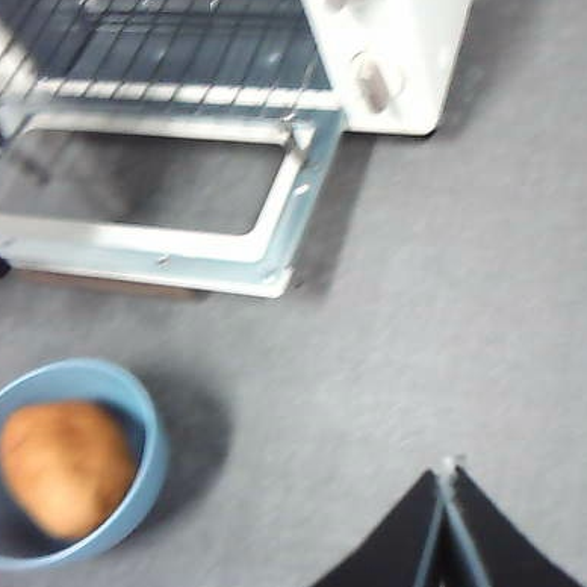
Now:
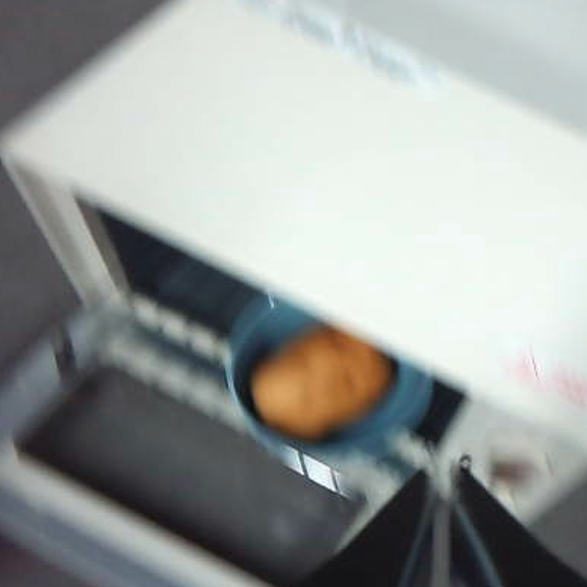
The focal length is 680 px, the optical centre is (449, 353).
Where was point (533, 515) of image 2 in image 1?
[462, 138]
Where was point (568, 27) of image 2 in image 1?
out of view
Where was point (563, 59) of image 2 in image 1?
out of view
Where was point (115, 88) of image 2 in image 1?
out of view
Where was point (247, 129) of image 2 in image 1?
out of view
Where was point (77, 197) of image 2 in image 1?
out of view
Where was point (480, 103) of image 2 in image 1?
out of view
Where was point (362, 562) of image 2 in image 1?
on the gripper
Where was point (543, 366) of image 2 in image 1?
out of view
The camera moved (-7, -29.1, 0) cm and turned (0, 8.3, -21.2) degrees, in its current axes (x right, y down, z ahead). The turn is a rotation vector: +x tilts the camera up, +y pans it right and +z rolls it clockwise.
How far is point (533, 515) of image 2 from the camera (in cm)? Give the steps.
In image 1: (462, 138)
Lens distortion: small
Corrected for the turn = (462, 138) rotated by (0, -8.3, 21.2) degrees = (443, 139)
Parallax in y = 139 - 515 = -376 px
Pixels from centre = 139 - 353 = -214 px
Depth = (focal length * move down - pixels from centre * move ahead) / parallax = (680 * (-29.1) - (-214) * 0) / (-376) = (-19788 - 0) / (-376) = -19788 / (-376) = 52.6 cm
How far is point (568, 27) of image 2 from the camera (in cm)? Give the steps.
In image 1: out of view, so can't triangulate
Depth by eye ≈ 59.4 cm
